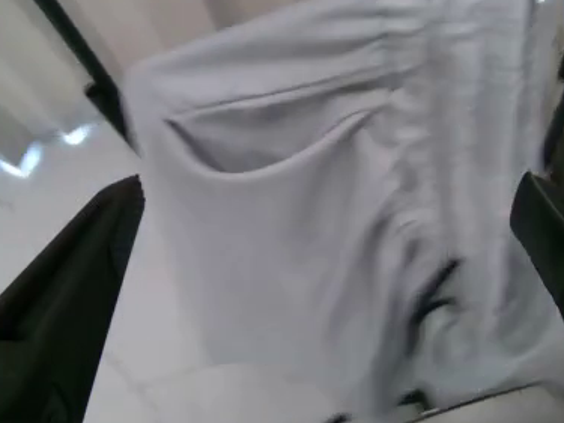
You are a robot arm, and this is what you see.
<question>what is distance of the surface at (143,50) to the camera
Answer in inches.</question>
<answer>about 57.4 in</answer>
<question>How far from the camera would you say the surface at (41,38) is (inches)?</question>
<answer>about 51.2 in</answer>
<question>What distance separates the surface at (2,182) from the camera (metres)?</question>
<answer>about 1.607 m</answer>
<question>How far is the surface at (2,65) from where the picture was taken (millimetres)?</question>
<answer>about 1367 mm</answer>
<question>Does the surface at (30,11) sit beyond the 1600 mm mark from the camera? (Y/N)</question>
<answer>N</answer>
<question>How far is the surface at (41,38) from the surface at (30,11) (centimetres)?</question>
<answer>about 9.1 cm</answer>
